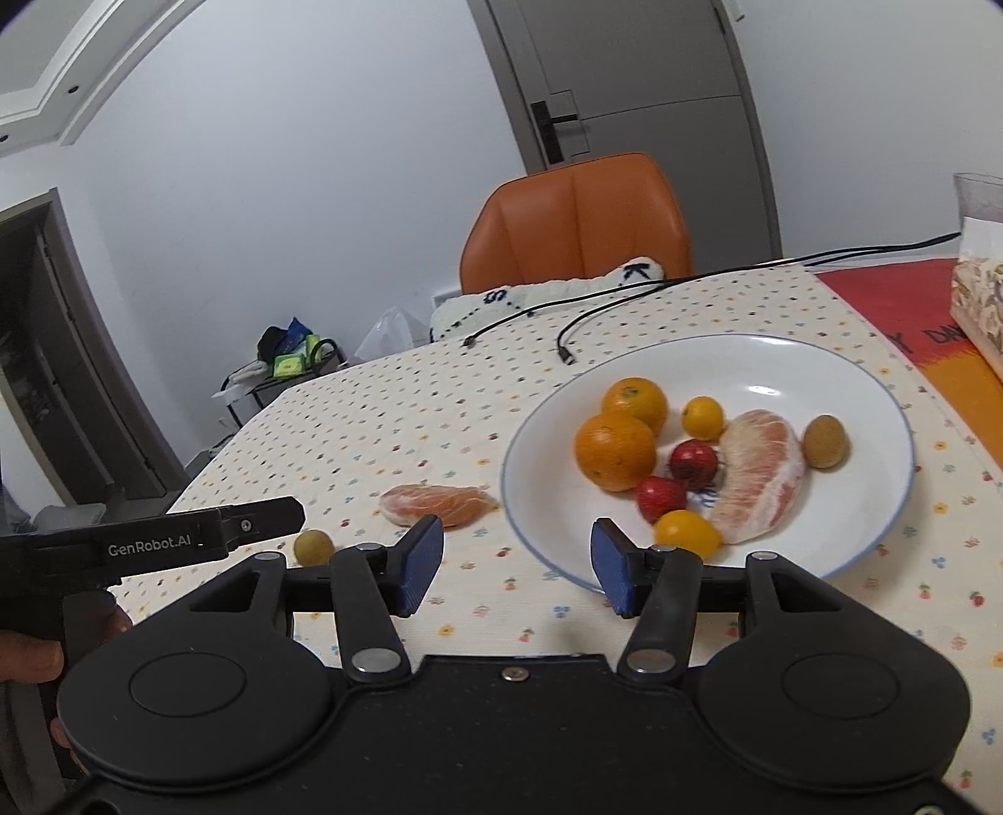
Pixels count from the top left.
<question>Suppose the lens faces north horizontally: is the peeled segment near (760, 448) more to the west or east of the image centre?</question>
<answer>east</answer>
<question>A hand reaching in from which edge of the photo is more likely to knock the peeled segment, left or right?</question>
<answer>right</answer>
